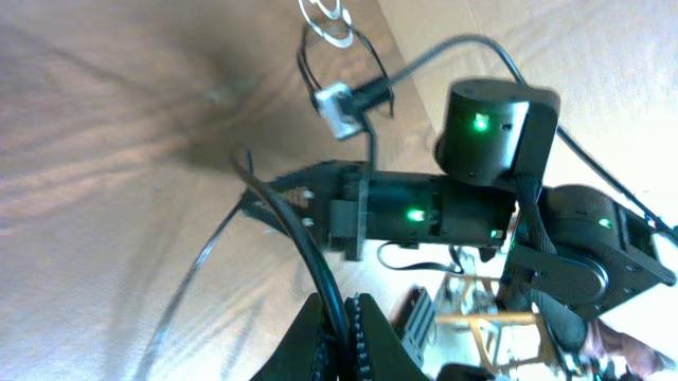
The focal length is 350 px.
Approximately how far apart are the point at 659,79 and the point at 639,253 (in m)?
0.593

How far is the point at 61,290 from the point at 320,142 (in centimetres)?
35.1

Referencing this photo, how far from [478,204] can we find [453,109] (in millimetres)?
72

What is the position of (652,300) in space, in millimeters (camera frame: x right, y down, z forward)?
(192, 67, 210)

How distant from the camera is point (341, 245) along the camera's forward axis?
255 millimetres

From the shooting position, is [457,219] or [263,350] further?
[263,350]

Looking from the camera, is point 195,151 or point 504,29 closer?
point 195,151

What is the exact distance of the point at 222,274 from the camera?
0.361 meters

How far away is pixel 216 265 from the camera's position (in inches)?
14.10

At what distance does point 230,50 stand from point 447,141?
12.74 inches

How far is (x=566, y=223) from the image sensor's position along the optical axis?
0.228 m

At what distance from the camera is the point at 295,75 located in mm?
511

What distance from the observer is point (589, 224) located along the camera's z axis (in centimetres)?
22.5

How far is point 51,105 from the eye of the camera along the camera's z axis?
0.280m

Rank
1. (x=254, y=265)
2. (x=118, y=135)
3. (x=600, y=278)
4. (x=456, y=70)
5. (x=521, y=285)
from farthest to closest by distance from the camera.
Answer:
(x=456, y=70) → (x=254, y=265) → (x=118, y=135) → (x=521, y=285) → (x=600, y=278)

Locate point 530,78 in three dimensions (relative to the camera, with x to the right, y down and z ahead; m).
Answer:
(0.387, -0.230, 0.701)

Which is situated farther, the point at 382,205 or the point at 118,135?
the point at 118,135

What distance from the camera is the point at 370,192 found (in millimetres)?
257

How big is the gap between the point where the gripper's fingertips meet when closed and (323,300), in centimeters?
1.8

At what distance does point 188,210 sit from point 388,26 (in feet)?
2.112

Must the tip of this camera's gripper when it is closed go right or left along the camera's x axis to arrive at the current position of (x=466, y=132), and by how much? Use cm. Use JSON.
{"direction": "right", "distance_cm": 8.0}

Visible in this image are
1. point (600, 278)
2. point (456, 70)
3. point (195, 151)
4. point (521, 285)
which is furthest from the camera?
point (456, 70)

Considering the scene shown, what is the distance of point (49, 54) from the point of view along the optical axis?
28.6 cm

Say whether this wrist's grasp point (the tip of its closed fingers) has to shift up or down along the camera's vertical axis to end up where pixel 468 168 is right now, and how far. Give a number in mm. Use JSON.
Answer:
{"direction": "up", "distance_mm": 48}

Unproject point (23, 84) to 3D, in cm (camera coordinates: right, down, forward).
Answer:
(-25.1, -8.5, 26.9)

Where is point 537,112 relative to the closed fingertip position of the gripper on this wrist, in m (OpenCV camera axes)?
(0.117, -0.080, 0.106)

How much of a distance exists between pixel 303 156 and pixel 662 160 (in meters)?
0.691
